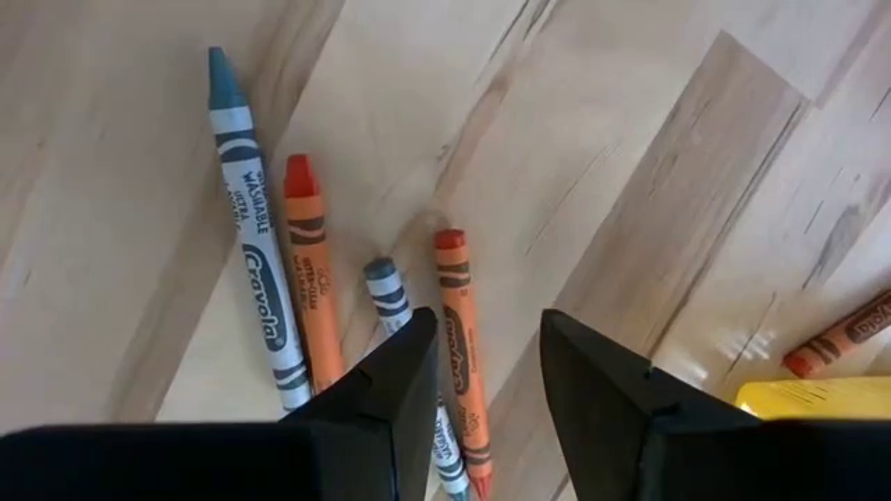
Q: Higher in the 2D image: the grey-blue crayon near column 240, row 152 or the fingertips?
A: The grey-blue crayon near column 240, row 152.
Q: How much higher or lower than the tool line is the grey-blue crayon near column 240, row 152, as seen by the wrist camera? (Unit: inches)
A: Up by 1.6 in.
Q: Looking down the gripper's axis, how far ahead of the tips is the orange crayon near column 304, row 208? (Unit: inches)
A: 0.4 in.
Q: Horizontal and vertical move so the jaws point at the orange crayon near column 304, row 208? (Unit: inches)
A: Left by 1.8 in, up by 1.1 in.
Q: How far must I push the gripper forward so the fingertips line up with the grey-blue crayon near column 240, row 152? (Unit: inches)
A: 0.2 in.
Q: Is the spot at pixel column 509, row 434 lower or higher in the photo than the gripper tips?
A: Lower.
